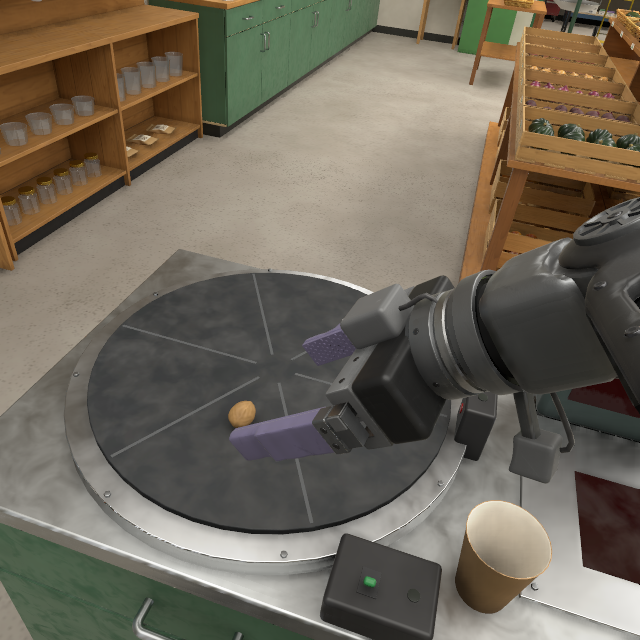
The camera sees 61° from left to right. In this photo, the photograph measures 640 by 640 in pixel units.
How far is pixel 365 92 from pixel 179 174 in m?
2.731

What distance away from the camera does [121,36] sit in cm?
288.5

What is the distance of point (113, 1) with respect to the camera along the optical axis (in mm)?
3338

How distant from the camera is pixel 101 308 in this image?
2.353 m

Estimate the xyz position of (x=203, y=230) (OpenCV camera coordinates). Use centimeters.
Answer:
(-64.0, -49.1, 296.7)

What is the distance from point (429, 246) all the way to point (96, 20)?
230.0 centimetres

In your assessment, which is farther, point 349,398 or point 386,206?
point 386,206

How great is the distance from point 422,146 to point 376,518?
4129 mm

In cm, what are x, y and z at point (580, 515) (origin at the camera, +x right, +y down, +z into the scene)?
(32.4, 24.3, 67.1)

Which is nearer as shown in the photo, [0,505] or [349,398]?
[349,398]

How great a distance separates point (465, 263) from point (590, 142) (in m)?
0.762

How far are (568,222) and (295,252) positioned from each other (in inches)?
56.40

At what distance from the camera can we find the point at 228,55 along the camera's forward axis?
3.748 metres

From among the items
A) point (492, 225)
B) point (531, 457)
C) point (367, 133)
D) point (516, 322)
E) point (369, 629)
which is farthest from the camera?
point (367, 133)

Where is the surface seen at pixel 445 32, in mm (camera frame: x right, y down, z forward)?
(1827, -4185, 7866)

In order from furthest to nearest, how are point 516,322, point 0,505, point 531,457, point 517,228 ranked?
point 517,228
point 0,505
point 531,457
point 516,322

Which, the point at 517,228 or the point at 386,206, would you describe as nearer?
the point at 517,228

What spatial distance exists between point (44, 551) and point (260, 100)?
4.364 metres

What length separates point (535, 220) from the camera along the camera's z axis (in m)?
2.858

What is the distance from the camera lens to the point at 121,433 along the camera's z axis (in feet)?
2.190

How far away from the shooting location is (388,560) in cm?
56.2

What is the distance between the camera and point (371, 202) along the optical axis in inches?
135.24

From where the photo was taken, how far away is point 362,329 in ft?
1.078
